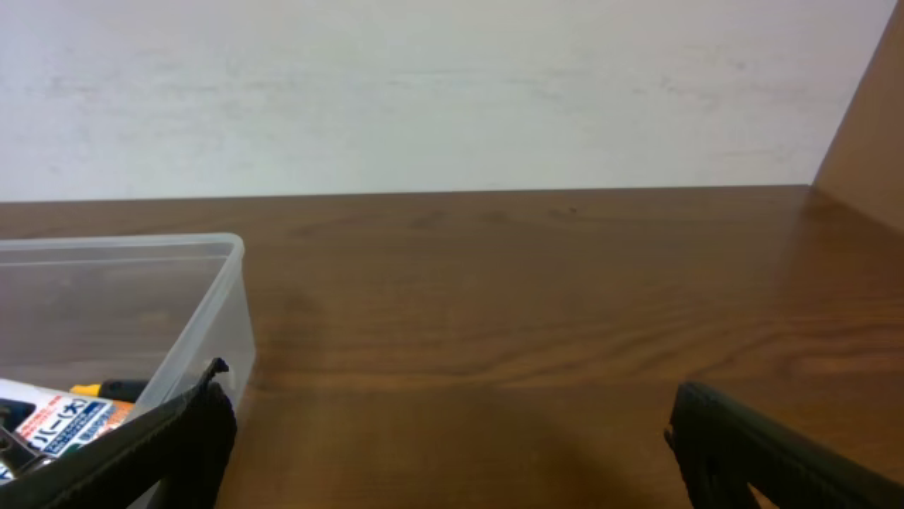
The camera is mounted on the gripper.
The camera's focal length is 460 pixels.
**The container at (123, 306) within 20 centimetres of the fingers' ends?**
No.

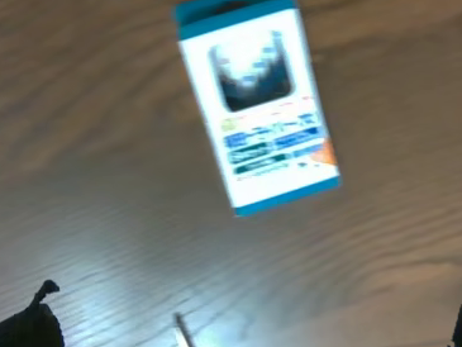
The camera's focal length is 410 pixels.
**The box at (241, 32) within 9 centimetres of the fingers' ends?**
No.

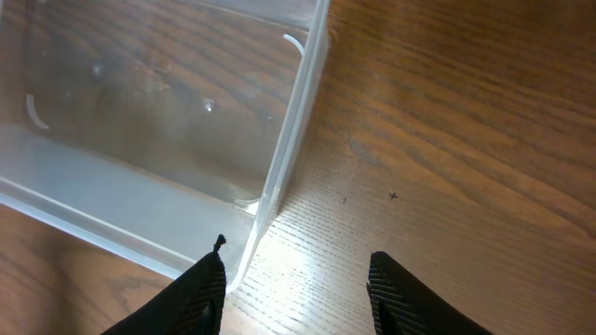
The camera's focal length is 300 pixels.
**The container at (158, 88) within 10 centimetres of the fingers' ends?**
No.

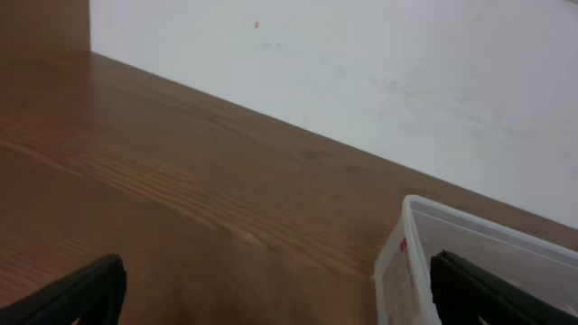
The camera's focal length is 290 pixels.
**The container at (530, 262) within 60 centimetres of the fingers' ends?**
Yes.

